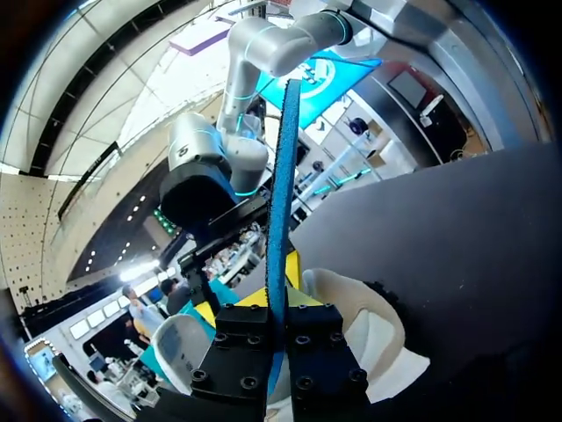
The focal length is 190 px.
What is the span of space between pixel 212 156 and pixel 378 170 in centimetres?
211.8

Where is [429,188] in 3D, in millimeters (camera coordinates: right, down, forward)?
(270, -48, 250)

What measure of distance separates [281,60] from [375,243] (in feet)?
1.335

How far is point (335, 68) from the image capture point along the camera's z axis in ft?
3.633

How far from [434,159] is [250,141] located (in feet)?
6.700

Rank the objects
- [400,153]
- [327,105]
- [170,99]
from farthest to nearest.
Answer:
[170,99] → [400,153] → [327,105]

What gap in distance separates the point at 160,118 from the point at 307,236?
570.9 centimetres

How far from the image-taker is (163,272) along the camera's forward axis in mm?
5481

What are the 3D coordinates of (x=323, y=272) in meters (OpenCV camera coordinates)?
(0.027, 0.035, 0.109)

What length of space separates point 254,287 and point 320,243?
33.0cm

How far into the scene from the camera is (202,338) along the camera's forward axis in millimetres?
134

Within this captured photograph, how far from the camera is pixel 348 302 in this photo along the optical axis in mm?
92

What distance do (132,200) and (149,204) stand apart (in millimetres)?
727

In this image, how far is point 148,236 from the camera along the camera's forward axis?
531.2 centimetres

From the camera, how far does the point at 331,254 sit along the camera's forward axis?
408 millimetres

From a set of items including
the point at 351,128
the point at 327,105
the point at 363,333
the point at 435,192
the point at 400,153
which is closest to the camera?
the point at 363,333

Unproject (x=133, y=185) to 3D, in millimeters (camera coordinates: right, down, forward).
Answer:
(-4526, -921, 4436)

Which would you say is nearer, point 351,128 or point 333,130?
point 351,128

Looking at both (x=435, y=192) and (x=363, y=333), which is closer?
(x=363, y=333)

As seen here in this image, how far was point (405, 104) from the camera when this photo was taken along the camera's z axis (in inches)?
45.35

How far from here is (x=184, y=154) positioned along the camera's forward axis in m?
0.232

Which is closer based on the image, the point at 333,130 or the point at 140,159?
the point at 333,130

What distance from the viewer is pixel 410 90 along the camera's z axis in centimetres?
114.0
